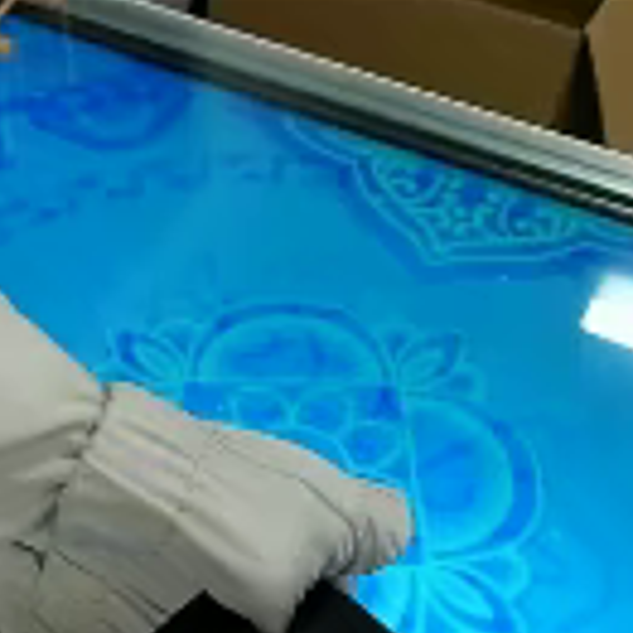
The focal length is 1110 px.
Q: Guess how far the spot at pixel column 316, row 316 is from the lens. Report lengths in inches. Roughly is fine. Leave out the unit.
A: 25
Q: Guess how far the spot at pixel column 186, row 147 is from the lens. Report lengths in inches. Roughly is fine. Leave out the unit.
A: 29
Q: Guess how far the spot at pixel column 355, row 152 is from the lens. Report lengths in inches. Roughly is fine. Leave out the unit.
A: 29
